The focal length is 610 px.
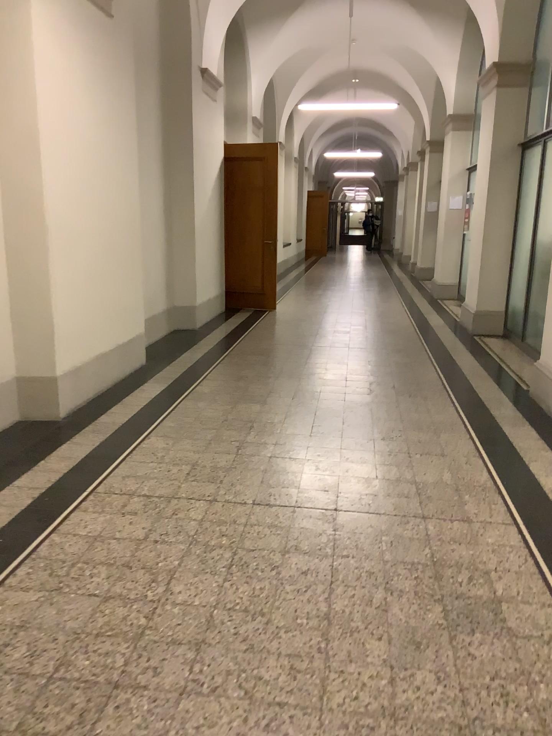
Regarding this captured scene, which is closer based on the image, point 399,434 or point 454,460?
point 454,460

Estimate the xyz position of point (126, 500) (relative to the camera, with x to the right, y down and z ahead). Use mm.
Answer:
(-708, 670, 2910)

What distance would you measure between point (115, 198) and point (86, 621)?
11.9 feet

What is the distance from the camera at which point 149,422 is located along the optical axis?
398 centimetres

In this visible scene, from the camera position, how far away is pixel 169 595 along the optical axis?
7.19 ft

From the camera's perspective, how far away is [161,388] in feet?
15.4

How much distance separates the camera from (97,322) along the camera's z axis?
4.67 m

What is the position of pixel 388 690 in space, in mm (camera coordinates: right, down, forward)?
(331, 963, 1779)

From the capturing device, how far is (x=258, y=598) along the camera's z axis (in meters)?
2.19

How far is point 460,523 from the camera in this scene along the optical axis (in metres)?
2.76

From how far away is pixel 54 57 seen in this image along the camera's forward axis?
3.75m

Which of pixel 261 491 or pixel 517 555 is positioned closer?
pixel 517 555

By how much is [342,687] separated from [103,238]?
3.75 m

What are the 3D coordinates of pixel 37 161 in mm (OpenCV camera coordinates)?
(-1424, -1193, 3656)

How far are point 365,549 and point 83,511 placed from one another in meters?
1.28

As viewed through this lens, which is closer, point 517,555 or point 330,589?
point 330,589

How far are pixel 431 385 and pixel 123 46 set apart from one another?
3727 mm

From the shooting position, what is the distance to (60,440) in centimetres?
365

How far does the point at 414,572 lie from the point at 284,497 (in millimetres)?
806

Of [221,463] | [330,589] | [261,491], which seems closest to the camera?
[330,589]

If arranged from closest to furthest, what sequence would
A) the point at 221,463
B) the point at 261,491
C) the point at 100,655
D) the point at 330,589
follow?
1. the point at 100,655
2. the point at 330,589
3. the point at 261,491
4. the point at 221,463

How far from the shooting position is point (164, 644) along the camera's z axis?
194cm

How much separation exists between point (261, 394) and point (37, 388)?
5.26 feet
